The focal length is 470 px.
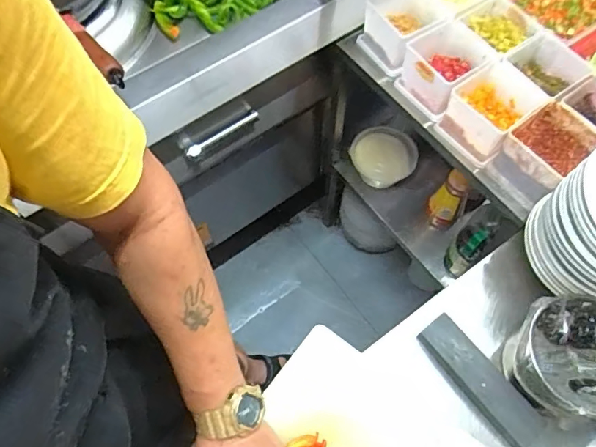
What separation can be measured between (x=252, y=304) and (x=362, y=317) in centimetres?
38.6

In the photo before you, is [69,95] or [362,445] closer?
[69,95]

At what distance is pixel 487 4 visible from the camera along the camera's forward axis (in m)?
0.849

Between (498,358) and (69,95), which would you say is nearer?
(69,95)

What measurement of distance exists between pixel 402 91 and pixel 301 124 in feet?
1.374

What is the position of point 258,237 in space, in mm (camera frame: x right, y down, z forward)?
(-131, 49, 1554)

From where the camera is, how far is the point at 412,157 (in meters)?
1.211

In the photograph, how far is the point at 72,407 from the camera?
0.362 meters

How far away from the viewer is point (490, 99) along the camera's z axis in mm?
800

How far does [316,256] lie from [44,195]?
4.275 ft

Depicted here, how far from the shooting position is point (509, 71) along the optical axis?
775 mm

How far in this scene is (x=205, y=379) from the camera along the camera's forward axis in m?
0.470

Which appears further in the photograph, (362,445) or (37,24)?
(362,445)

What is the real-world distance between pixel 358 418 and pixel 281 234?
110.6 cm

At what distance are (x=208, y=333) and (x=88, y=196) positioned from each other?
18.9 centimetres

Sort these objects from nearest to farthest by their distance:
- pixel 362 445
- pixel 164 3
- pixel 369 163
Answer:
pixel 362 445, pixel 164 3, pixel 369 163

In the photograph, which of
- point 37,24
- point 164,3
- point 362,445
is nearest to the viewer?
point 37,24

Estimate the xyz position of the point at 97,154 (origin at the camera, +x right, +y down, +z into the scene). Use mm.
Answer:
(-138, -47, 329)

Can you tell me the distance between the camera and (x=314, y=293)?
62.81 inches

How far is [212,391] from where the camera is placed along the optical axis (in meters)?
0.473

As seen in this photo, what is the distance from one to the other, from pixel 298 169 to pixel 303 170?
17 millimetres

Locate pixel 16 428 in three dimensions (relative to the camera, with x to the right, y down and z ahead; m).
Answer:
(-0.180, 0.132, 0.299)

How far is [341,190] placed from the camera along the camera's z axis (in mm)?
1370
